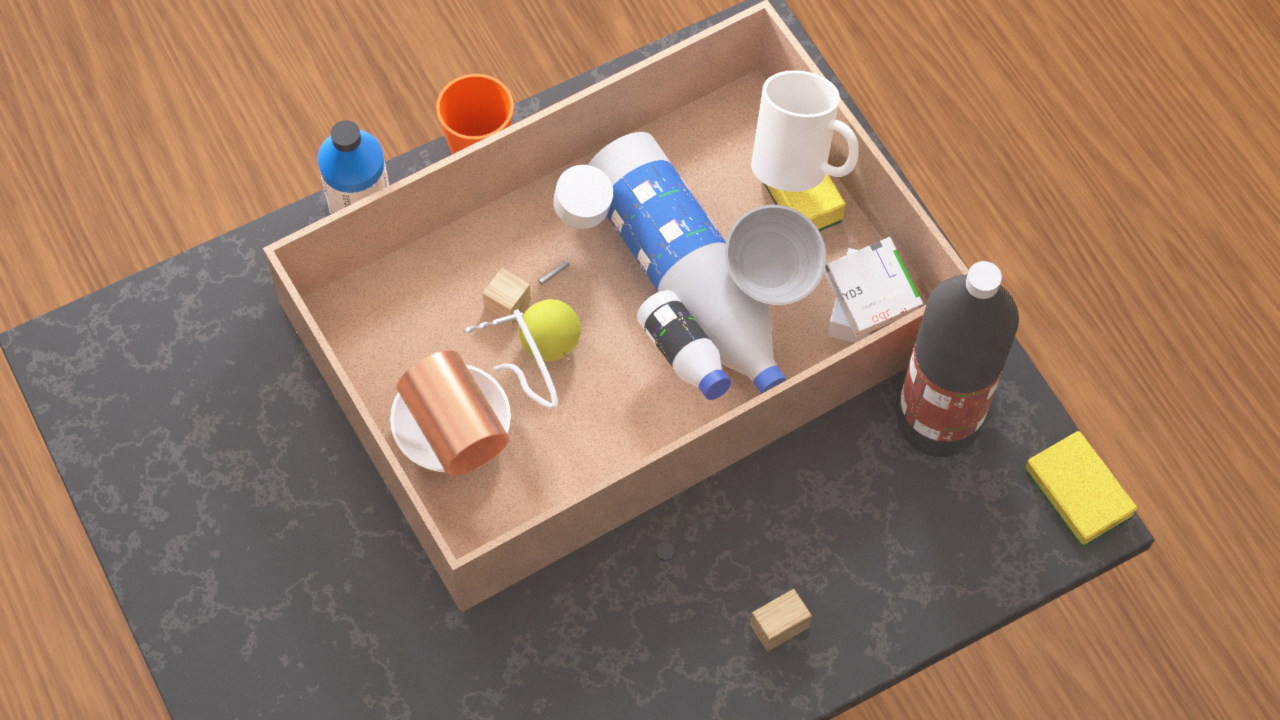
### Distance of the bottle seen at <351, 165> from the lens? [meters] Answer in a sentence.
I'd say 2.21 metres.

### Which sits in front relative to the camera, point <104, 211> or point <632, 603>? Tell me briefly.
point <632, 603>

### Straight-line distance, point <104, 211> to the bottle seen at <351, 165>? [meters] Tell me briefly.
Straight line: 1.15 metres.

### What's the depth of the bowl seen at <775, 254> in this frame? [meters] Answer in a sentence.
It's 2.22 metres away.

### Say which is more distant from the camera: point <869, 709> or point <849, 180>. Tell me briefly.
point <869, 709>

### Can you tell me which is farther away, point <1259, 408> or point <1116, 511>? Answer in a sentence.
The more distant is point <1259, 408>.

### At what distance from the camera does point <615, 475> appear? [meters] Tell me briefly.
Looks like 2.07 metres.

